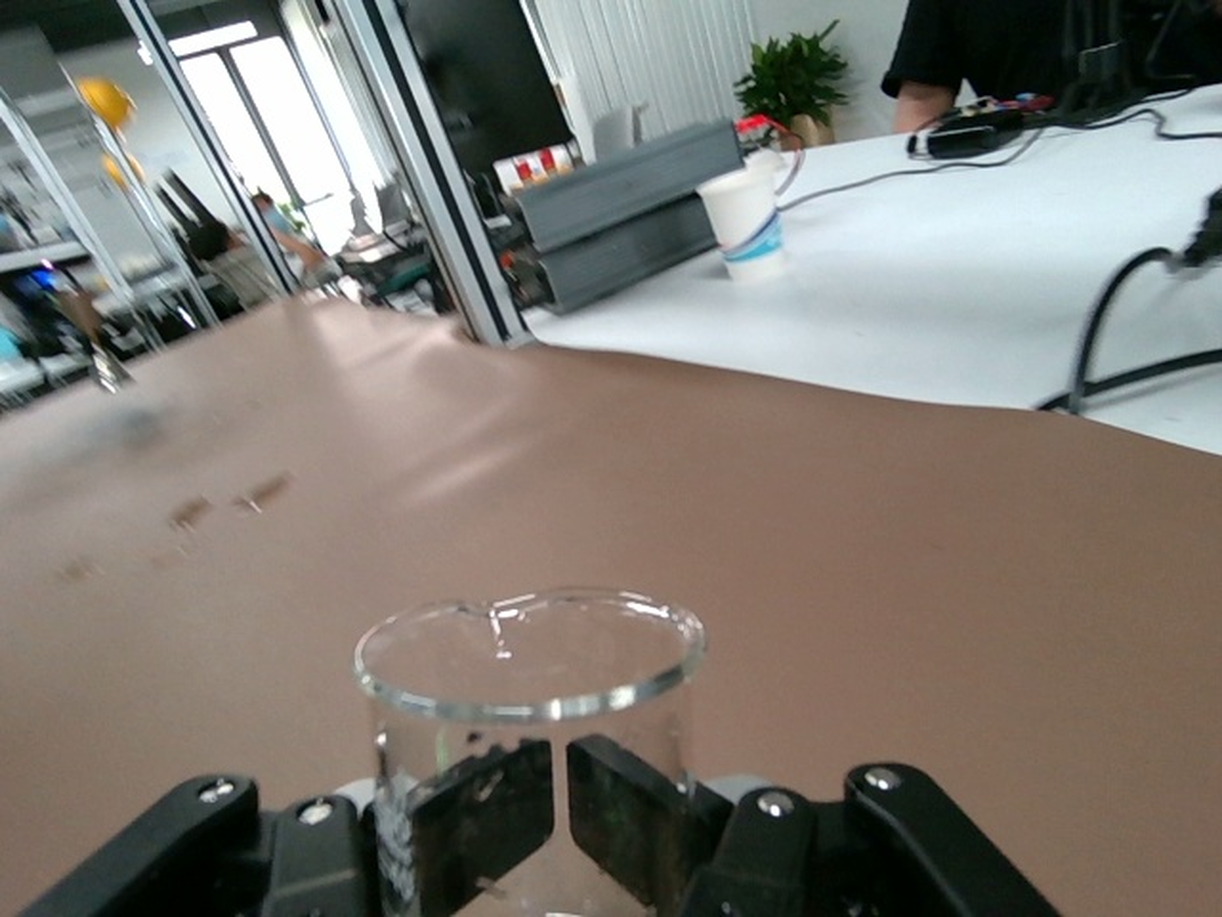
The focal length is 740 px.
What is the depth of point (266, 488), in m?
0.565
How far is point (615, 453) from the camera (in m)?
0.418
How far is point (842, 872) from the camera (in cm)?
9.7
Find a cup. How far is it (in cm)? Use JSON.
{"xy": [739, 199], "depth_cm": 62.6}
